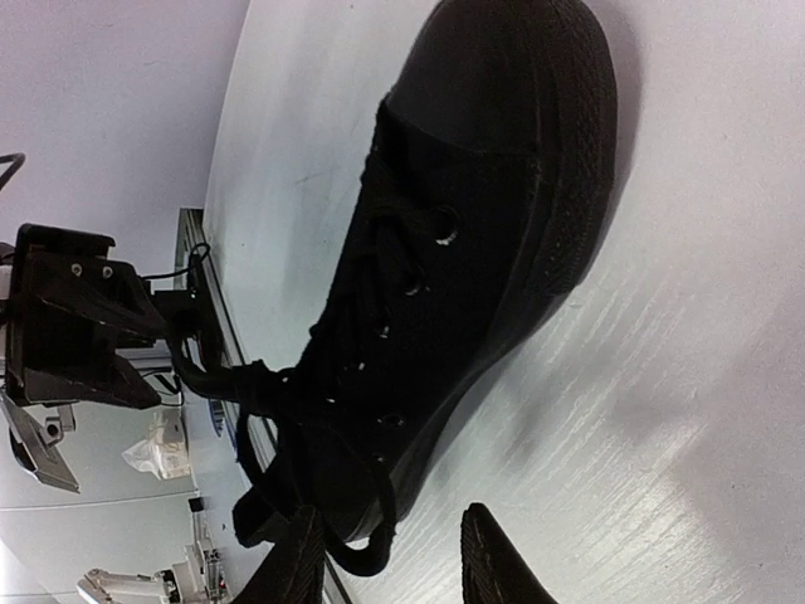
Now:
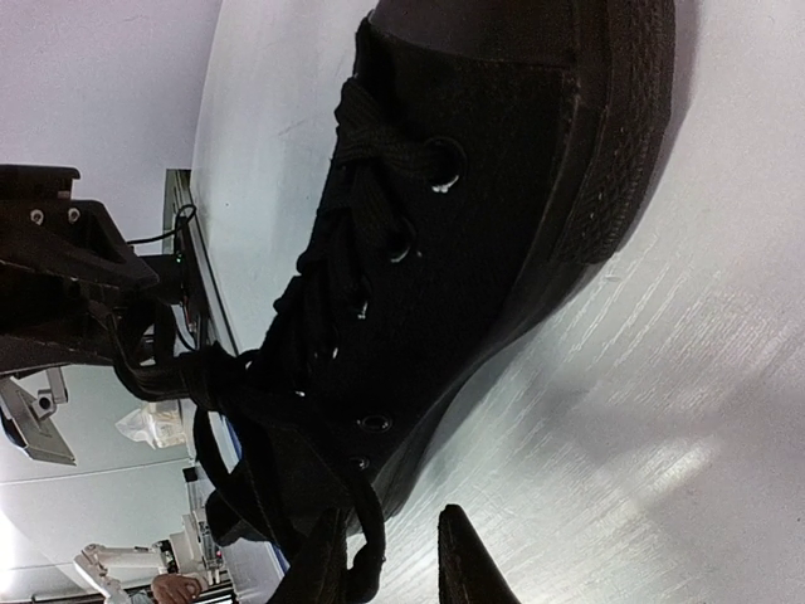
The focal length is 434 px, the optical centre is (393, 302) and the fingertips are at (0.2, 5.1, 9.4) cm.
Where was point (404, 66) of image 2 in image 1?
[415, 147]
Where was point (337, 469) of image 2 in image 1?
[362, 458]
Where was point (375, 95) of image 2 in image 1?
[393, 168]
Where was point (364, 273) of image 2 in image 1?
[386, 303]
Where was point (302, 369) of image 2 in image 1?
[333, 381]
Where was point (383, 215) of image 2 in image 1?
[401, 261]
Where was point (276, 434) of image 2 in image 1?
[310, 433]
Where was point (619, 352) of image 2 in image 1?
[583, 362]
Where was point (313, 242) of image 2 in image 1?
[338, 280]
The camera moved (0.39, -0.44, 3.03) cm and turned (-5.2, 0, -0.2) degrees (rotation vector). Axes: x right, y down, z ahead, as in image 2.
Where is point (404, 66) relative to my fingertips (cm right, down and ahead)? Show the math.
In image 1: (415, 147)
Lens distortion: too large to triangulate
Depth ≈ 8.0 cm
Right of the camera ≈ 0.2 cm
Down from the camera ≈ -4.8 cm
Offset = (right, down, depth) − fingertips = (0.2, -4.8, 8.0) − (0.2, 5.1, 9.4) = (0.0, -9.9, -1.4) cm
Between the fingers? no
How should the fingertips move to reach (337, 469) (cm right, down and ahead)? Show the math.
In image 1: (362, 458)
Lens distortion: small
Corrected for the turn = (362, 458) rotated by (5.2, 0, 0.2) degrees = (362, 415)
Disparity in y = 415 − 469 = -54 px
Pixels from centre = 415 − 302 = 113 px
Depth = (focal length × move down − pixels from centre × move ahead) ÷ disparity = (434 × (-0.44) − 113 × 3.03) ÷ (-54) = (-190.96 − 342.39) ÷ (-54) = -533.35 ÷ (-54) = 9.9 cm
Right of the camera ≈ -1.4 cm
Down from the camera ≈ 4.0 cm
Offset = (right, down, depth) − fingertips = (-1.4, 4.0, 9.9) − (0.2, 5.1, 9.4) = (-1.6, -1.1, 0.5) cm
Between the fingers? maybe
